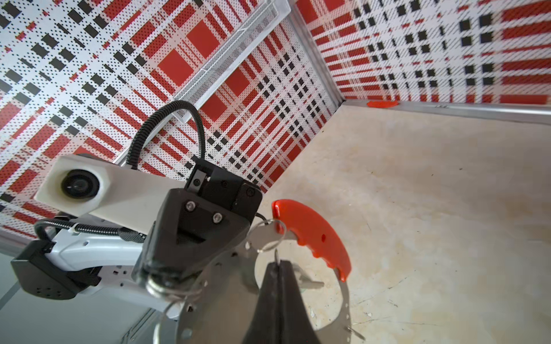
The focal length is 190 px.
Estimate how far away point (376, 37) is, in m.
0.54
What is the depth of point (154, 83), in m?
0.57
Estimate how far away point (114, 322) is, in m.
0.75
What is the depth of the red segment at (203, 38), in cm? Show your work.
Physical size ≈ 6.4 cm
Edges: (195, 46), (211, 32)
Size in pixels = √((211 − 195)² + (46 − 32)²) = 21 px
Depth = focal length × physical size ÷ size in pixels = 190 × 6.4 ÷ 21 = 57.9 cm
